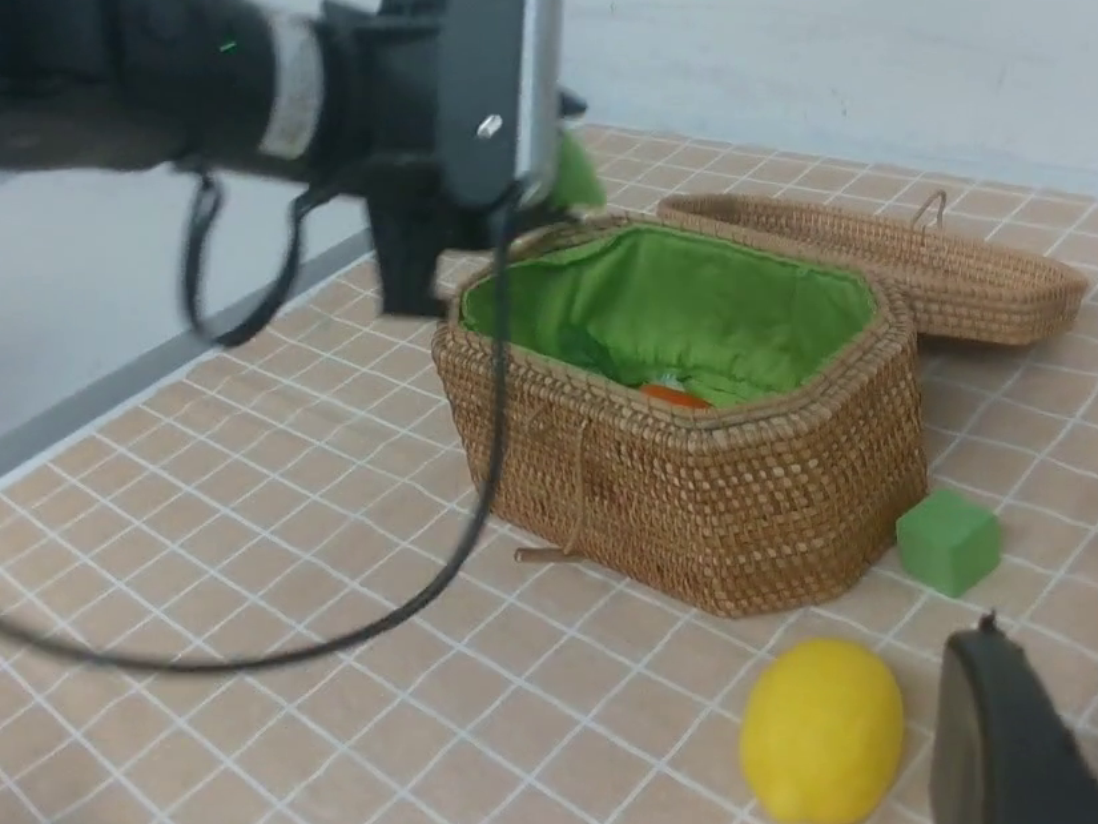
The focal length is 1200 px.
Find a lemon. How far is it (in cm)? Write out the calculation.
Position in the image: (825, 710)
Opposite edges: (740, 734), (903, 734)
Size in the image = 903 − 740 = 163 px
Physical size ≈ 6.7 cm
Distance = focal length × physical size / size in the image = 1200 × 6.7 / 163 = 49.3 cm
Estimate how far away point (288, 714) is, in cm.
64.7
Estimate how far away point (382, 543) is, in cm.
74.6
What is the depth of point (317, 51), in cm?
39.5
